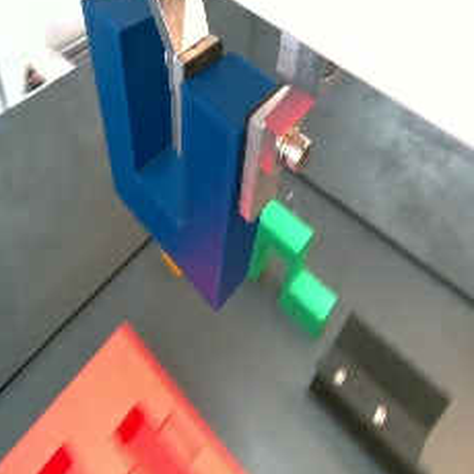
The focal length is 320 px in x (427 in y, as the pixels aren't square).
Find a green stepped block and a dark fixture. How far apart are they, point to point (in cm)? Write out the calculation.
Green stepped block: pixel (295, 262), depth ≈ 37.8 cm
Dark fixture: pixel (382, 398), depth ≈ 37.8 cm
Difference across the image ≈ 15.9 cm
Depth difference = 37.8 − 37.8 = 0.0 cm
Straight-line distance = √(difference across the image² + depth difference²) = √(15.9² + 0.0²) = 15.9 cm
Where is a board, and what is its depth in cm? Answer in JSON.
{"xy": [124, 433], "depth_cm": 34.0}
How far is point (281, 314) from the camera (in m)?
0.44
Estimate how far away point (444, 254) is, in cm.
45.4
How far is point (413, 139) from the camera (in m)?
0.48
